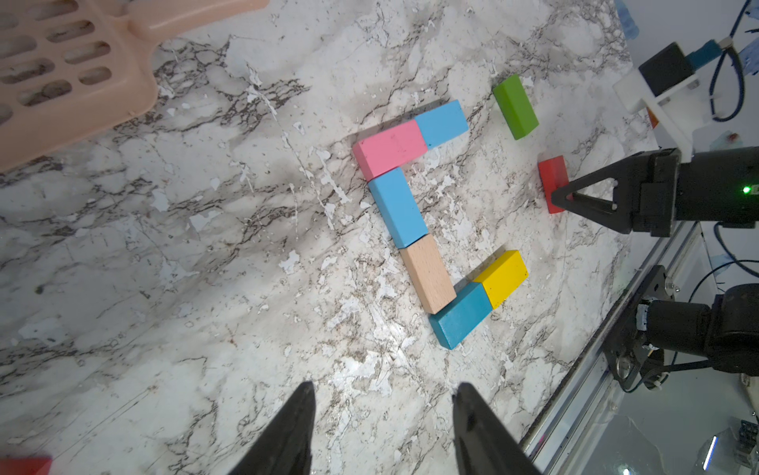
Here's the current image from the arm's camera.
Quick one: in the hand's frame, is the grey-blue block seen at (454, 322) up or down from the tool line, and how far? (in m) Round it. Shift 0.08 m down.
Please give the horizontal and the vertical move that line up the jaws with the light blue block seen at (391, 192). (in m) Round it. Roughly 0.01 m right and 0.02 m up.
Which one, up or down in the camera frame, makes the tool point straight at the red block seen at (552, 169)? Direction: up.
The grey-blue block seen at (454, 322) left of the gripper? no
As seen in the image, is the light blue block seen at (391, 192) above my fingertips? Yes.
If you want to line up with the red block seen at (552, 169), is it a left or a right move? Going by the photo, right.
